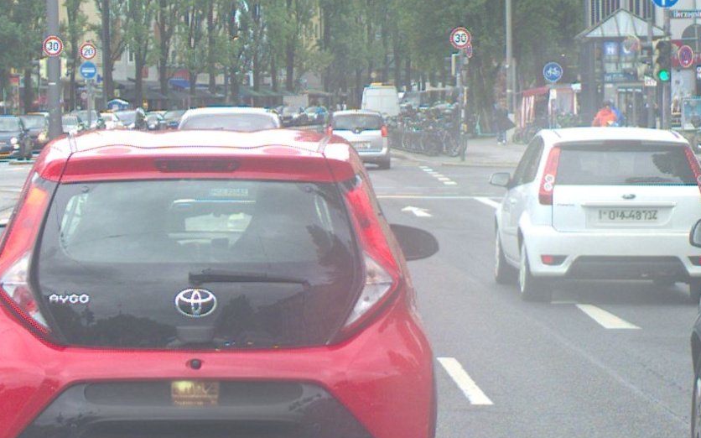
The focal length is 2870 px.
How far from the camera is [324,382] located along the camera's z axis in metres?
9.06

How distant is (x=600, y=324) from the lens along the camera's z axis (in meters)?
21.3

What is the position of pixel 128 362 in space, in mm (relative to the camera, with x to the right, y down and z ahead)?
(-697, 448, 9015)

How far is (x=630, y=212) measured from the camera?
22997mm

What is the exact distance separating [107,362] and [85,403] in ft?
0.48

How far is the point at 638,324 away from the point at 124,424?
42.3 ft

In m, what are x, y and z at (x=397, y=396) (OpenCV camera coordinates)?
(0.15, 0.55, 9.05)

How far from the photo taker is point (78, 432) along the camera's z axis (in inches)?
355

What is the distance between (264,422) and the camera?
9054 millimetres

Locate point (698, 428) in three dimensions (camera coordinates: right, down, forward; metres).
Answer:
(1.71, 1.02, 14.17)

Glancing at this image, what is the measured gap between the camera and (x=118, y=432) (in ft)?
29.8

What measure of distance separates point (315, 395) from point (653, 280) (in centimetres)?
1504

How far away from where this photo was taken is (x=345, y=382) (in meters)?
9.07

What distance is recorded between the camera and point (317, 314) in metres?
9.09

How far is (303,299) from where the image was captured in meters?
9.13

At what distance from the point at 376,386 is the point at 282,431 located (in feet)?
1.07
